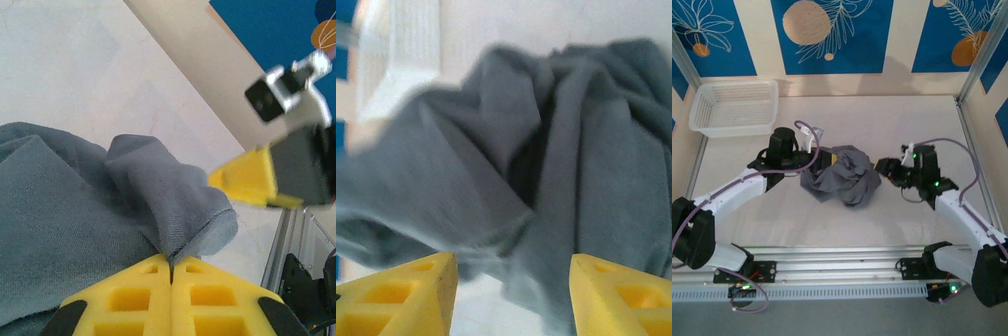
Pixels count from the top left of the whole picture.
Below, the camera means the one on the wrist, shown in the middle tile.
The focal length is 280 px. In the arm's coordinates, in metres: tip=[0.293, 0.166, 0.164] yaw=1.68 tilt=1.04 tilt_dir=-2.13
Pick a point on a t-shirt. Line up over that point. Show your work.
T-shirt: at (588, 140)
Spot straight below the gripper: (625, 244)
Error right in the picture ≈ -0.016 m
Error up in the picture ≈ 0.053 m
Picture right, in the arm's axes = (cos(yaw), sin(yaw)) = (cos(1.68), sin(1.68)) = (-0.109, 0.994)
Picture up, in the arm's axes = (-sin(yaw), cos(yaw)) = (-0.994, -0.109)
Move = error right × picture right + error up × picture up = -0.016 × (-0.109, 0.994) + 0.053 × (-0.994, -0.109) = (-0.051, -0.022) m
Goal = tip + move = (0.293, 0.166) + (-0.051, -0.022) = (0.242, 0.144) m
Length of the move = √((-0.051)² + (-0.022)²) = 0.056 m
Lined up to begin with (within 0.02 m)? 0.056 ≥ 0.02, so no
